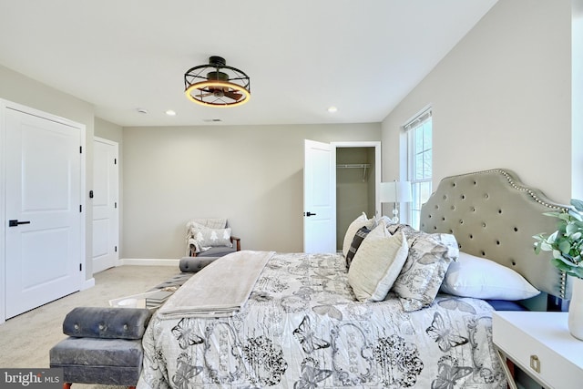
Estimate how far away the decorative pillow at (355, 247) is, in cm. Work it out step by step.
Opposite edges: (368, 227), (345, 266)
True span ≈ 37.0 cm
Apparent span = √((368 − 345)² + (266 − 227)²) = 45 px
Focal length ≈ 260 px
Distance from the camera = focal length × true span ÷ apparent span = 260 × 37.0 ÷ 45 = 213.8 cm
